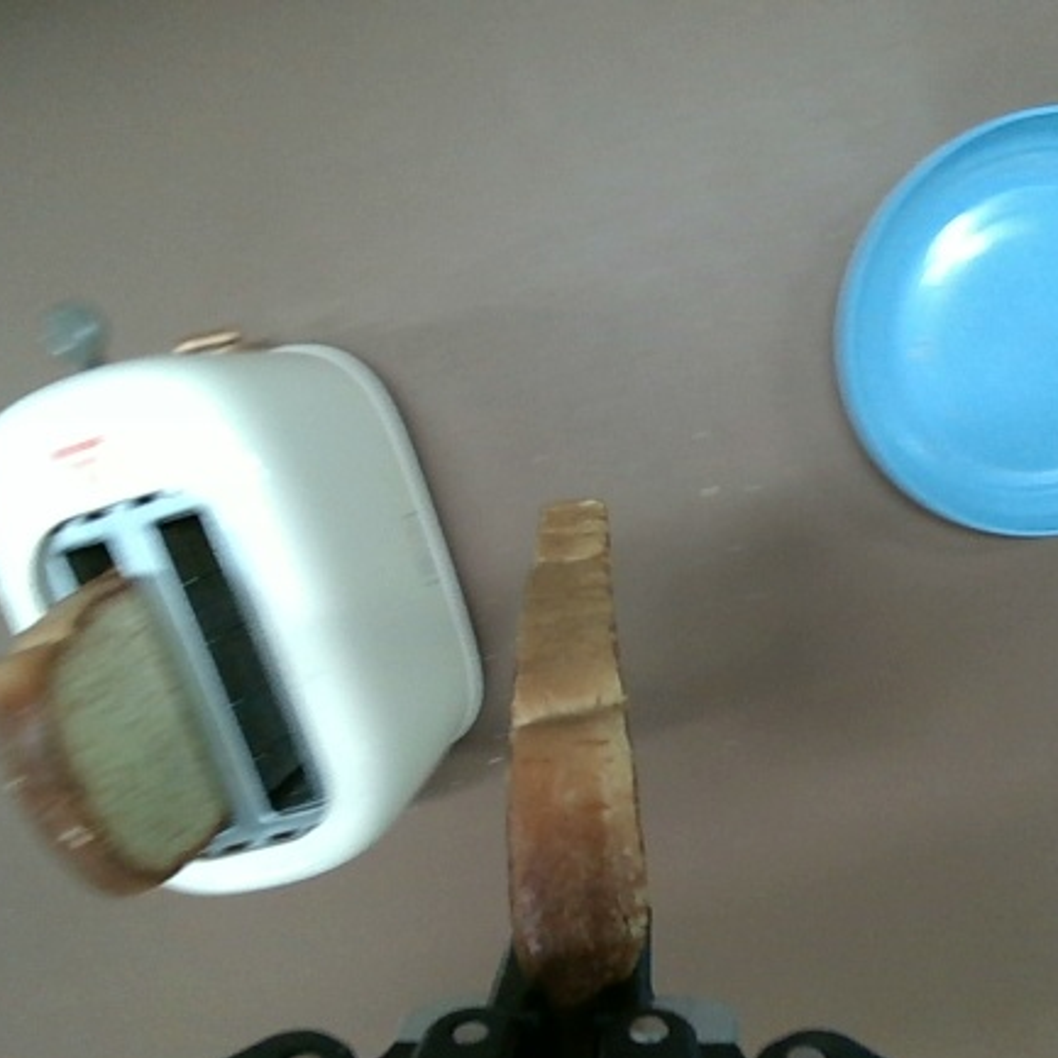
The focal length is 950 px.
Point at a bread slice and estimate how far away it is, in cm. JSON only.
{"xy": [91, 714], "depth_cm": 33.0}
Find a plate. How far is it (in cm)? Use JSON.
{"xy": [1054, 328], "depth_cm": 46.6}
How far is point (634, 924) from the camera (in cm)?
12.6
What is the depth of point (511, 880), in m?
0.124
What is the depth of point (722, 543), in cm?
51.2
